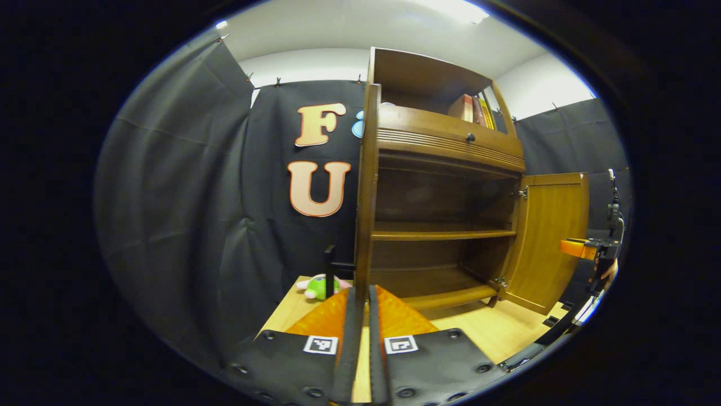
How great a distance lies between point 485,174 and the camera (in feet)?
1.766

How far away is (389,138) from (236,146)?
77.5 centimetres

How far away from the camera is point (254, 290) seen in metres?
0.768

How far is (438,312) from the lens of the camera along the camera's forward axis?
0.561 meters

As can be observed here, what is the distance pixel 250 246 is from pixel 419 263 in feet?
2.916

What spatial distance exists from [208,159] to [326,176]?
610 millimetres

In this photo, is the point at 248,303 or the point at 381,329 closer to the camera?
the point at 381,329

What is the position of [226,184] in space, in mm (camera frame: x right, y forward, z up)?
(-621, 670, 112)

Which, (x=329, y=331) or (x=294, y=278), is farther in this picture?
(x=294, y=278)

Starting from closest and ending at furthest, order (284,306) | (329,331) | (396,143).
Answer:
1. (329,331)
2. (396,143)
3. (284,306)

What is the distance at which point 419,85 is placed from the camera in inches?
28.29

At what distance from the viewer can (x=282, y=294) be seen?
0.954m

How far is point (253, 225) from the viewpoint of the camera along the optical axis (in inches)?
33.18

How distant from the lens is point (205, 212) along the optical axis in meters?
0.547

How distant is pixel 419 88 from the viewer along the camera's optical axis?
747 mm

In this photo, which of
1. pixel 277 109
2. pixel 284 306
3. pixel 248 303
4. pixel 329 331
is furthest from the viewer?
pixel 277 109

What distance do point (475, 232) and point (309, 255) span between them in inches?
34.09

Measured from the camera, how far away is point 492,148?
0.431 metres

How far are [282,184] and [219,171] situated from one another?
0.372 metres

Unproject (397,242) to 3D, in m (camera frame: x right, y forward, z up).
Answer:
(0.188, 0.844, -0.204)

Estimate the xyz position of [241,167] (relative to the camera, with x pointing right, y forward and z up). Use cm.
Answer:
(-61.0, 77.2, 22.3)

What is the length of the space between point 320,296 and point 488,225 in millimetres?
790
